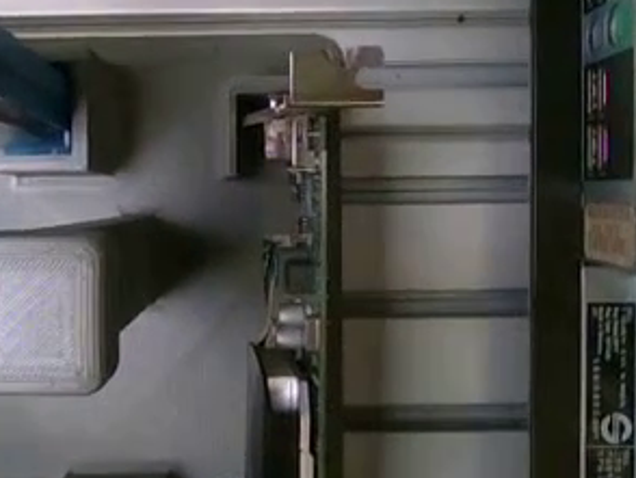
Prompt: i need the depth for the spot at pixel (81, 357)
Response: 5.9 inches.

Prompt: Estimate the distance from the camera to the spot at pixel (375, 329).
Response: 11.8 inches.

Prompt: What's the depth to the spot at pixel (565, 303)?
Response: 11.2 inches.

